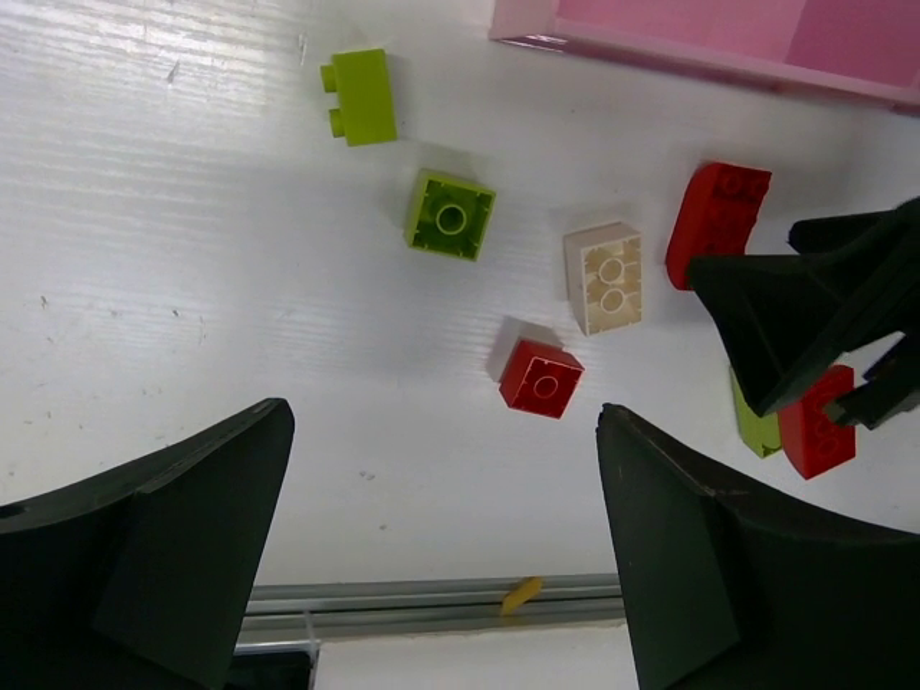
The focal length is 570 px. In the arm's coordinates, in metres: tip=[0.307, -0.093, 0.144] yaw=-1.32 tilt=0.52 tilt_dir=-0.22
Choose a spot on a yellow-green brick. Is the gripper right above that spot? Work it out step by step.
Yellow-green brick: at (758, 430)
Going straight down, the gripper lands at: (377, 272)
Gap right in the picture ≈ 0.222 m
Gap up in the picture ≈ -0.108 m
Picture right, in the arm's axes = (cos(yaw), sin(yaw)) = (cos(-1.32), sin(-1.32)) = (0.248, -0.969)
Picture up, in the arm's axes = (-sin(yaw), cos(yaw)) = (0.969, 0.248)
Move = gap right * picture right + gap up * picture up = 0.222 * (0.248, -0.969) + (-0.108) * (0.969, 0.248) = (-0.050, -0.242) m
Goal = tip + move = (0.307, -0.093) + (-0.050, -0.242) = (0.257, -0.335) m
Length of the move = sqrt((-0.050)^2 + (-0.242)^2) = 0.247 m
Lined up (within 0.02 m)? 0.247 >= 0.02, so no
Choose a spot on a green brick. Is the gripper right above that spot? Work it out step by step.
Green brick: at (362, 118)
Going straight down, the gripper lands at: (377, 272)
Gap right in the picture ≈ -0.006 m
Gap up in the picture ≈ 0.070 m
Picture right, in the arm's axes = (cos(yaw), sin(yaw)) = (cos(-1.32), sin(-1.32)) = (0.248, -0.969)
Picture up, in the arm's axes = (-sin(yaw), cos(yaw)) = (0.969, 0.248)
Move = gap right * picture right + gap up * picture up = -0.006 * (0.248, -0.969) + 0.070 * (0.969, 0.248) = (0.066, 0.023) m
Goal = tip + move = (0.307, -0.093) + (0.066, 0.023) = (0.373, -0.070) m
Length of the move = sqrt(0.066^2 + 0.023^2) = 0.070 m
Lined up (within 0.02 m)? 0.070 >= 0.02, so no
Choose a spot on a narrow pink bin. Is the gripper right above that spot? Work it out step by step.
Narrow pink bin: at (848, 49)
Going straight down, the gripper lands at: (377, 272)
Gap right in the picture ≈ 0.228 m
Gap up in the picture ≈ 0.099 m
Picture right, in the arm's axes = (cos(yaw), sin(yaw)) = (cos(-1.32), sin(-1.32)) = (0.248, -0.969)
Picture up, in the arm's axes = (-sin(yaw), cos(yaw)) = (0.969, 0.248)
Move = gap right * picture right + gap up * picture up = 0.228 * (0.248, -0.969) + 0.099 * (0.969, 0.248) = (0.152, -0.196) m
Goal = tip + move = (0.307, -0.093) + (0.152, -0.196) = (0.459, -0.289) m
Length of the move = sqrt(0.152^2 + (-0.196)^2) = 0.248 m
Lined up (within 0.02 m)? 0.248 >= 0.02, so no
